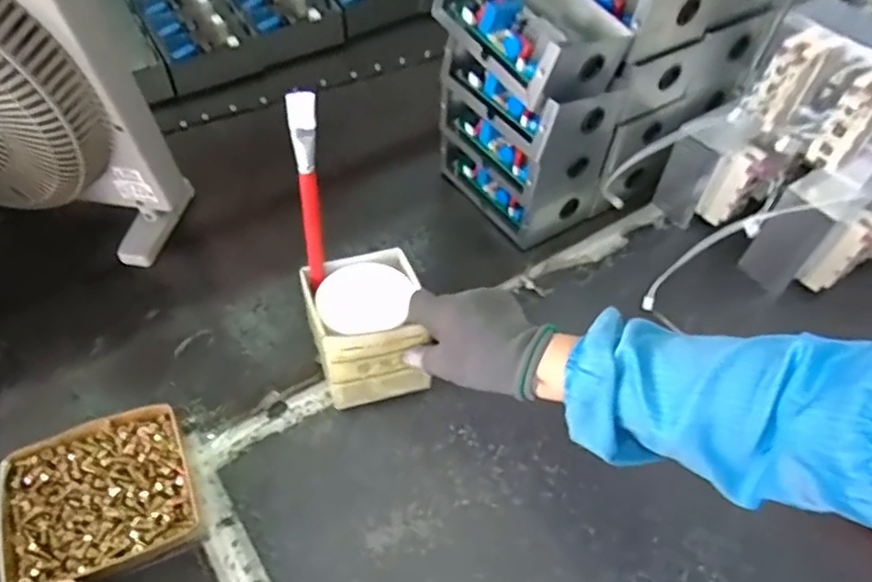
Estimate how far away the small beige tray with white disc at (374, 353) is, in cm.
63.6
